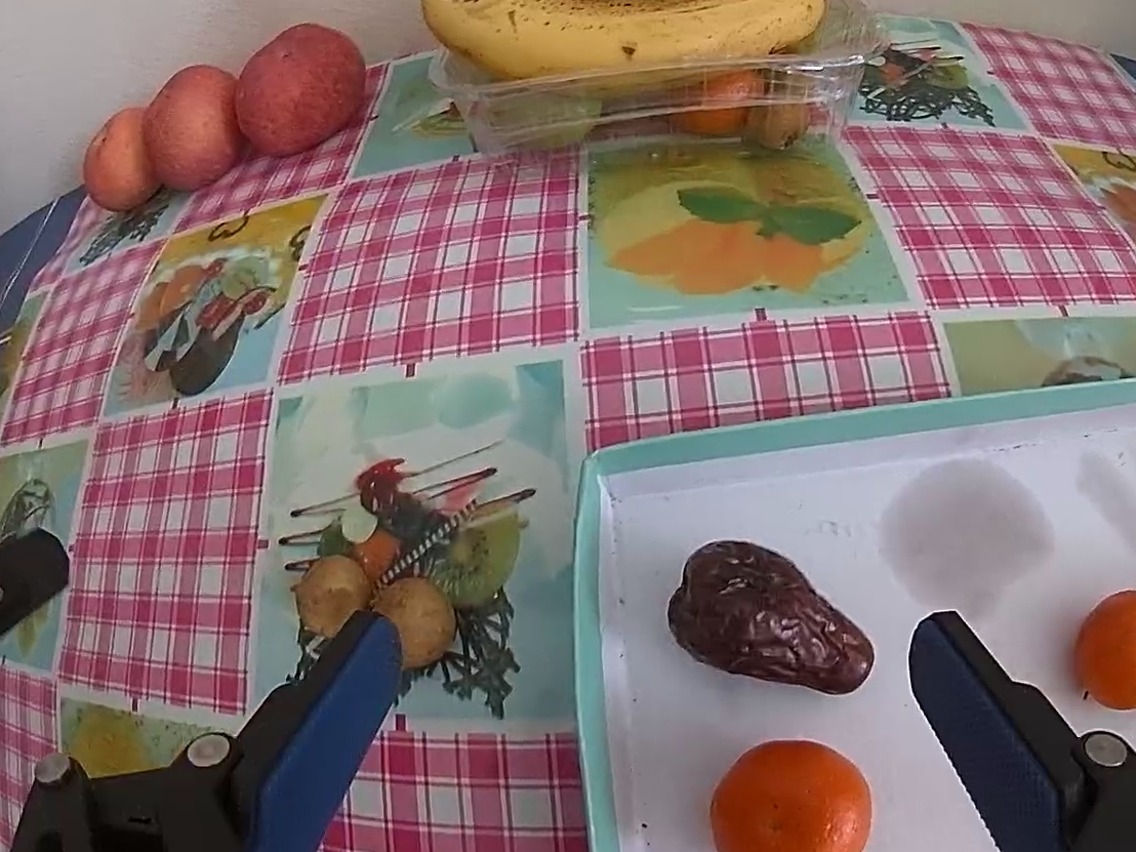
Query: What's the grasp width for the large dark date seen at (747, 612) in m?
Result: 0.029 m
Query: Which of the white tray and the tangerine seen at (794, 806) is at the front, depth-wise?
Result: The tangerine
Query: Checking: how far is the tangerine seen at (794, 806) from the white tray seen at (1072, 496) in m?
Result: 0.139 m
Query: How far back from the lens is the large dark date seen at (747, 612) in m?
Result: 0.144 m
